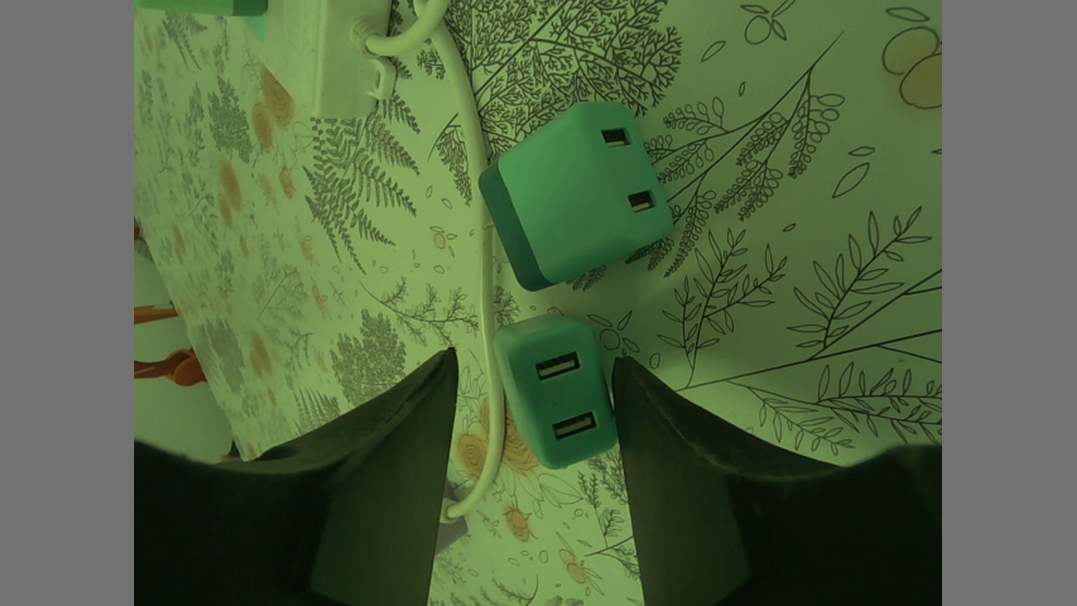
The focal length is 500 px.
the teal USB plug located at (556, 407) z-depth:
150mm
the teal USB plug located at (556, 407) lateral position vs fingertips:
7mm right
